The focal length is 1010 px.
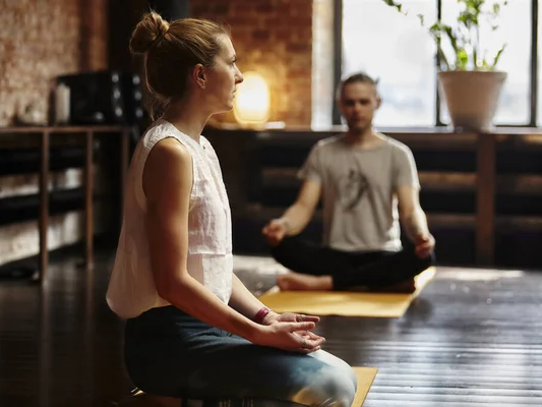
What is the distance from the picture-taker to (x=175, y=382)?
6.63 ft

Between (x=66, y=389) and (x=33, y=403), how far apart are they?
0.56ft

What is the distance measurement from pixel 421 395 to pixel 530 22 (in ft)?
14.5

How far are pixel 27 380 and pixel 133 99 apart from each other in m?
3.33

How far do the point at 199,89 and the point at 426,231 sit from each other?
2577 millimetres

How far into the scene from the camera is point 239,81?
2110 mm

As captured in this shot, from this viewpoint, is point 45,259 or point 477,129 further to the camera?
point 477,129

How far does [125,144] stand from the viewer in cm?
598

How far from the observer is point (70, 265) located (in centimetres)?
561

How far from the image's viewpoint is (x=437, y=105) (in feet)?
22.5

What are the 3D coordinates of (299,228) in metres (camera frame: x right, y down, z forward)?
(0.13, 0.11, 4.59)

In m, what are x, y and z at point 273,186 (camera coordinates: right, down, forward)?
(0.01, -0.11, 6.53)

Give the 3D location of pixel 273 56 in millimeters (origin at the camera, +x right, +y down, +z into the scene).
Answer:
(14, -996, 6844)

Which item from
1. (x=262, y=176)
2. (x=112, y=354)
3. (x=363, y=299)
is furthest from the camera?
(x=262, y=176)

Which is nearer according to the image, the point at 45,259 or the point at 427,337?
the point at 427,337

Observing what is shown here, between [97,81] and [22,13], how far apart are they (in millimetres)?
587

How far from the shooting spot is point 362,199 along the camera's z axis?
4656 mm

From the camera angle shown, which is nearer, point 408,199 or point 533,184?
point 408,199

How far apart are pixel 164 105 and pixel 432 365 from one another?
1.52m

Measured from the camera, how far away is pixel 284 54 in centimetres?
684

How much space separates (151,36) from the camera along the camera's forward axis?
2026mm

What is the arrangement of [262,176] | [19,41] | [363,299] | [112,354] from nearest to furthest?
1. [112,354]
2. [363,299]
3. [19,41]
4. [262,176]

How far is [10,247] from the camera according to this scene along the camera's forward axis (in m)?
5.51
